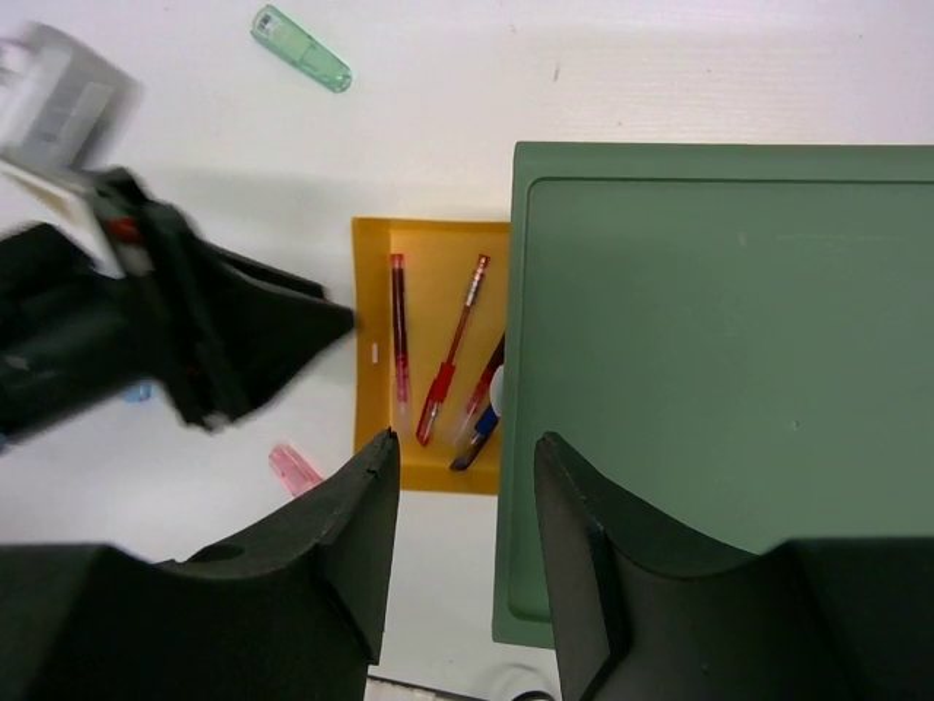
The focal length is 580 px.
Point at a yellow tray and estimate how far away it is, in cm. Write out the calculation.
Position in the image: (442, 249)
Endpoints: (424, 490), (431, 221)
Size in pixels = sqrt((431 - 424)^2 + (490 - 221)^2) = 269 px
True size: about 20.1 cm
Depth = focal length * true size / size in pixels = 580 * 20.1 / 269 = 43.3 cm
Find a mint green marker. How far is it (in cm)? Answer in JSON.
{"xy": [273, 29], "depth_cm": 42.1}
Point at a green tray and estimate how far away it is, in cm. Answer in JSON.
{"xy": [721, 314], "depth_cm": 19.7}
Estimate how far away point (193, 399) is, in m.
0.24
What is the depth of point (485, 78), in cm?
41.1
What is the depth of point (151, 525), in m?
0.49
